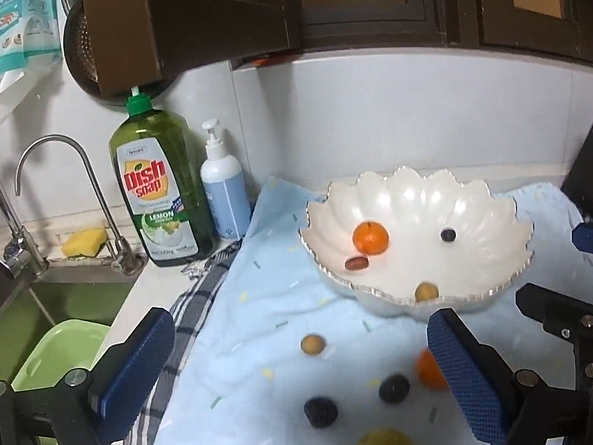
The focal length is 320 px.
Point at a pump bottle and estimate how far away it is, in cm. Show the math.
Location: (226, 184)
Opposite edges: (203, 186), (243, 174)
Size in the image = √((243 - 203)² + (186 - 174)²) = 42 px
Real size ≈ 5.9 cm
Distance from the camera = focal length × real size / size in the image = 320 × 5.9 / 42 = 45.0 cm
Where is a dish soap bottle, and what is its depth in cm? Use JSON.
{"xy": [163, 189], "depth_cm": 39.4}
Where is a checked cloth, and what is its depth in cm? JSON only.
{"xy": [194, 315], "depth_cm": 35.6}
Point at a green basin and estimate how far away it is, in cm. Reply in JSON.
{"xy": [58, 351], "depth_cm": 49.8}
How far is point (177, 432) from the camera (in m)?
0.228
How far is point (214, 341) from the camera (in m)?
0.321
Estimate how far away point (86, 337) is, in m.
0.519
